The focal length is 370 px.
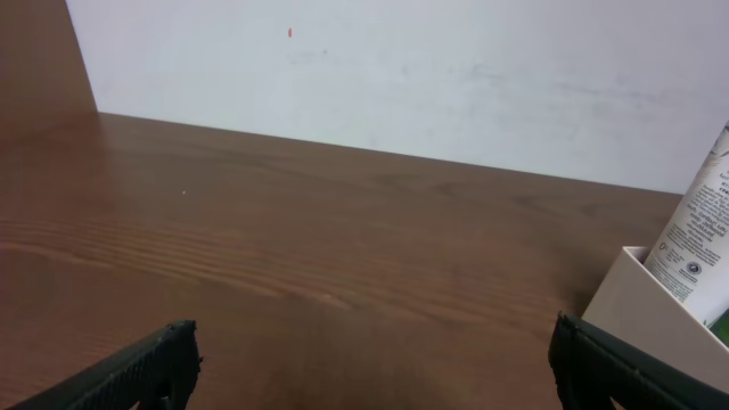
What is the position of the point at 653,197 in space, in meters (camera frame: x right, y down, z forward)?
(0.451, -0.013, 0.576)

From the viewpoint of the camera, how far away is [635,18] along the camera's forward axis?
18.86 inches

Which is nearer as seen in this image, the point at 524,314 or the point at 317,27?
the point at 524,314

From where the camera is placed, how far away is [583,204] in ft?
1.746

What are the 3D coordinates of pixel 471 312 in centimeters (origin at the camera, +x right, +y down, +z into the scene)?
(9.4, 9.7, 33.3)

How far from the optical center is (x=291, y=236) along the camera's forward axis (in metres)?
0.405

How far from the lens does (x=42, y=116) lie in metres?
0.574

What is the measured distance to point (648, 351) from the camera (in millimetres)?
251

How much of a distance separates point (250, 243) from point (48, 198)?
0.252m

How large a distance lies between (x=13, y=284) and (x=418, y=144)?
51.6 centimetres

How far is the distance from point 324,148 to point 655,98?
496mm

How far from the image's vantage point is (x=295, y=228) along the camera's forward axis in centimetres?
41.8

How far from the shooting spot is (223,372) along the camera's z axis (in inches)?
10.32

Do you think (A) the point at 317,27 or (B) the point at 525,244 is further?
(A) the point at 317,27

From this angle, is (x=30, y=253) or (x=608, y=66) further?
(x=608, y=66)

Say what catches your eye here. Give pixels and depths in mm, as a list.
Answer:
- white wall (398, 68): 554 mm
- tube (705, 228): 227 mm

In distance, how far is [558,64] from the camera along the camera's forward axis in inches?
20.45

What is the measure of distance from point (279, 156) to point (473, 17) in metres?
0.342
